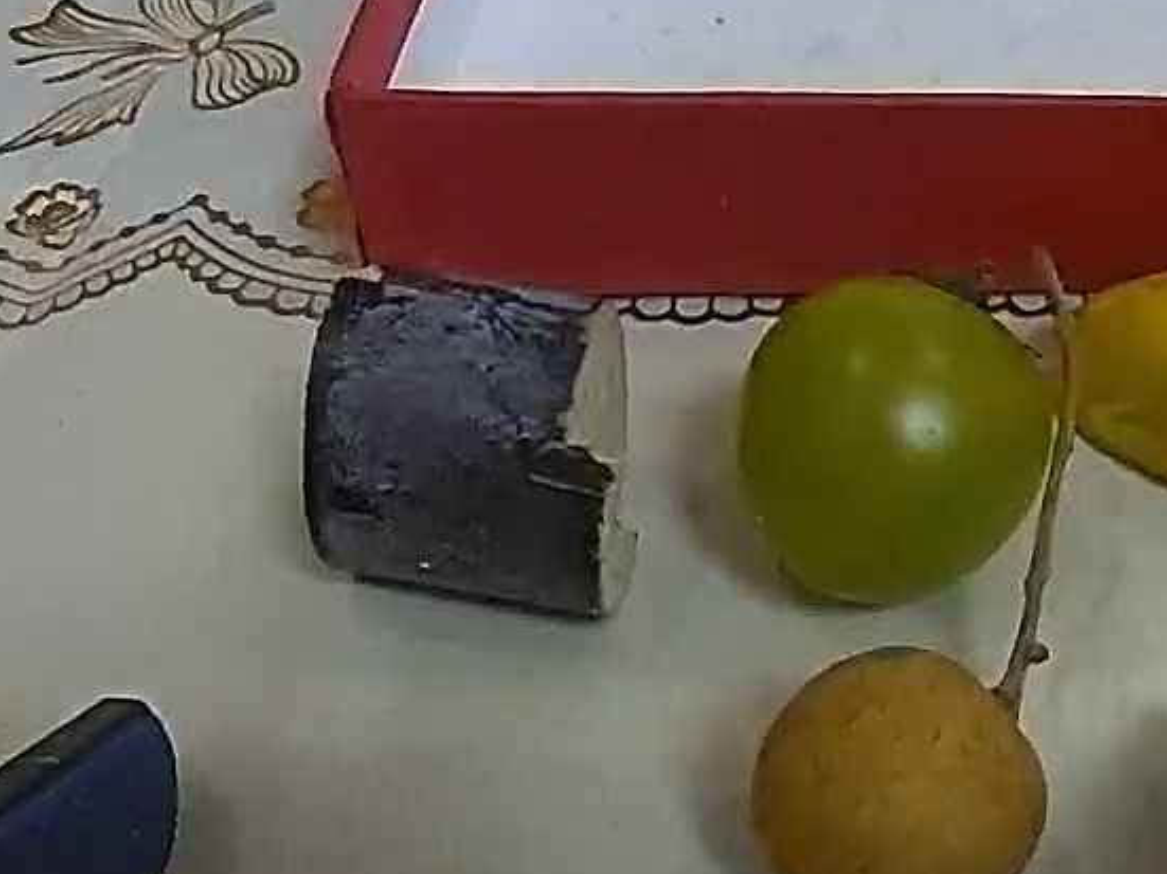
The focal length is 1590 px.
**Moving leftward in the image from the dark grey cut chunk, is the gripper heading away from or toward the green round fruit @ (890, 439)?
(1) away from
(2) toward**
(1)

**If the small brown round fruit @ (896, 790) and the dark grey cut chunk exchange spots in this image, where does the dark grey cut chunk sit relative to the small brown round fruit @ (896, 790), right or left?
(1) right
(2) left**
(1)

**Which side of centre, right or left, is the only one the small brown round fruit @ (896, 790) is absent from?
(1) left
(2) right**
(1)

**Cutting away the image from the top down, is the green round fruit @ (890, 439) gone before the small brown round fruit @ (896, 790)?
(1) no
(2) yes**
(2)

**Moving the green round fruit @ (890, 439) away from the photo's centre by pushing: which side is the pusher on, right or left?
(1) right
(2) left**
(2)

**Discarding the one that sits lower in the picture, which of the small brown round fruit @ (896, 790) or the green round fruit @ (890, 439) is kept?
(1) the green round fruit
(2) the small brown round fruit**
(1)

